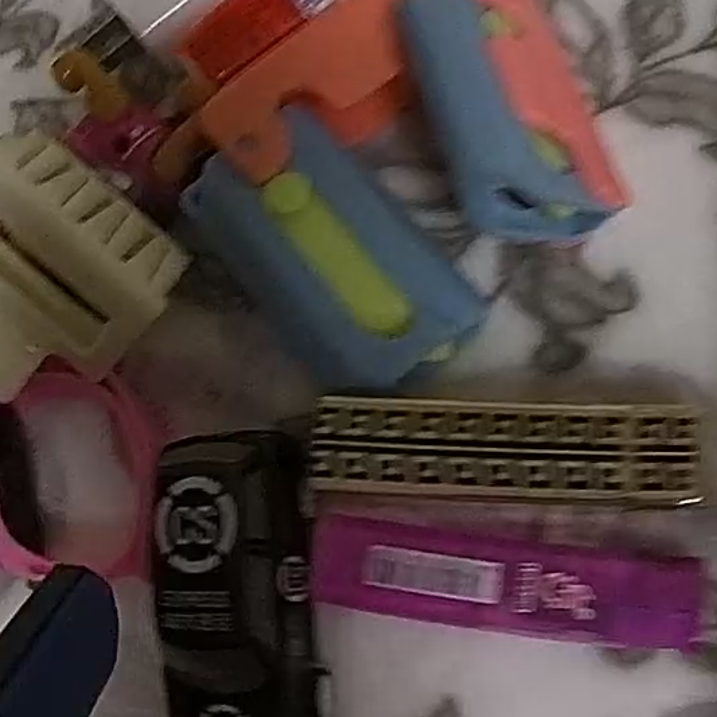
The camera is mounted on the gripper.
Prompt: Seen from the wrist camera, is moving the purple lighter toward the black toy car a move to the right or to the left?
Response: left

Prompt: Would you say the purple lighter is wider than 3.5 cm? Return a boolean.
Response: false

